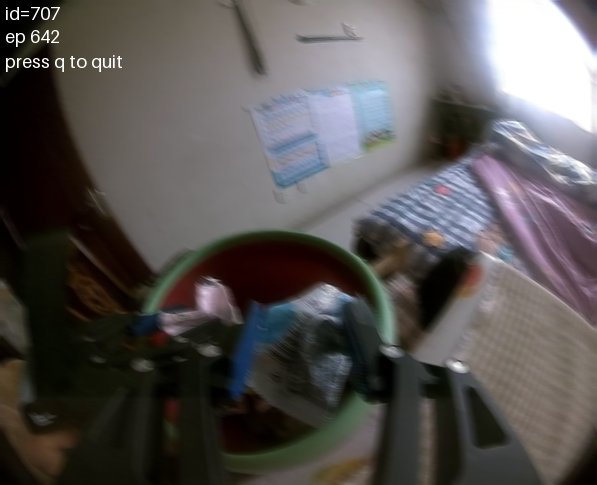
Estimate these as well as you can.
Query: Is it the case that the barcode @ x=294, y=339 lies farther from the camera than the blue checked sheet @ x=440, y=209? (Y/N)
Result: N.
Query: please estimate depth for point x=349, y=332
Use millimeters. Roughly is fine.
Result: 91
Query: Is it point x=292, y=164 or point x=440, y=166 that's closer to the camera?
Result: point x=292, y=164
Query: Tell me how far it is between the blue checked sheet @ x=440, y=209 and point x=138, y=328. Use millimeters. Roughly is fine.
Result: 986
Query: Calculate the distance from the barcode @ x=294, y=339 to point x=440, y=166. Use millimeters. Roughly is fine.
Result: 2598
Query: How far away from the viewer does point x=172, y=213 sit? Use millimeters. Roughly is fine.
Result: 1189
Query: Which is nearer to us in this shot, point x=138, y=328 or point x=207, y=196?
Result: point x=138, y=328
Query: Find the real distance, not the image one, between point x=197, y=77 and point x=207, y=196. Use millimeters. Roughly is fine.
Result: 716
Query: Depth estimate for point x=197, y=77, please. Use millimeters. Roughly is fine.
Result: 868
